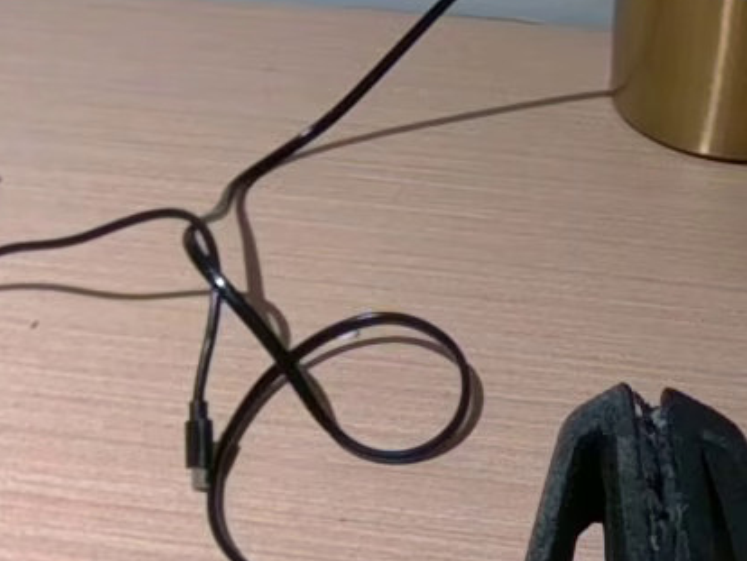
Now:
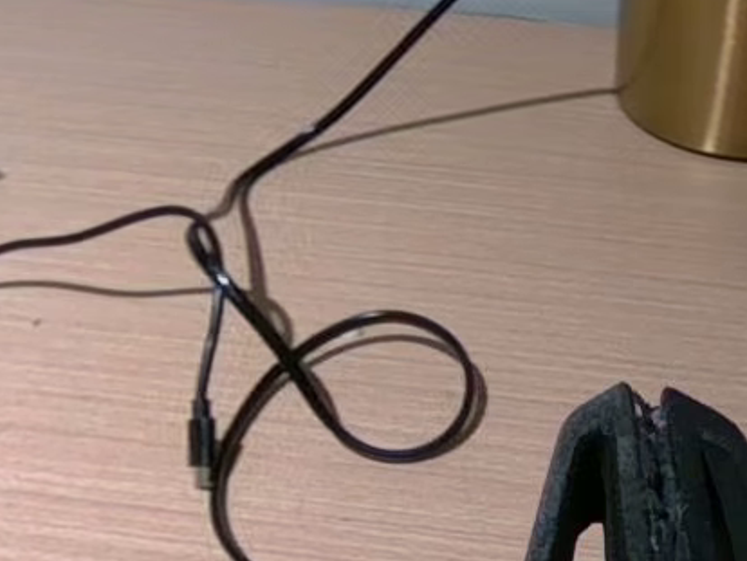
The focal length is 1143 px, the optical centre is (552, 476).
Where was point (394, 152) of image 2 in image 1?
[389, 154]
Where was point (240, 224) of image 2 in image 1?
[237, 227]
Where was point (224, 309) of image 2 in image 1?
[221, 311]
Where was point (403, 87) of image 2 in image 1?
[398, 90]
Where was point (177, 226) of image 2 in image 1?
[174, 229]
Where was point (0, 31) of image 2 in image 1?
out of view
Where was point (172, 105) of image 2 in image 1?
[168, 108]
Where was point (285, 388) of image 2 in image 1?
[282, 390]
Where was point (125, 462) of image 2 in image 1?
[122, 464]
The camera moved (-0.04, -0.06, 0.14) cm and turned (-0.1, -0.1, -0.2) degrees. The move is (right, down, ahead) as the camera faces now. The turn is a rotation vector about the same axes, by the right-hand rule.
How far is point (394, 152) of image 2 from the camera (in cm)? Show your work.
In image 1: (389, 154)
Lens distortion: small
With the camera's turn undone = (389, 154) rotated by (0.1, 0.1, 0.2) degrees = (392, 151)
Shift in x = 392 - 394 = -2 px, too small to triangulate
Estimated depth ~ 50.7 cm
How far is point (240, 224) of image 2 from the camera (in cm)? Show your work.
In image 1: (237, 227)
Lens distortion: small
With the camera's turn undone = (237, 227) rotated by (0.1, 0.1, 0.2) degrees = (240, 224)
Shift in x = 240 - 240 = 0 px, too small to triangulate
Estimated depth ~ 46.5 cm
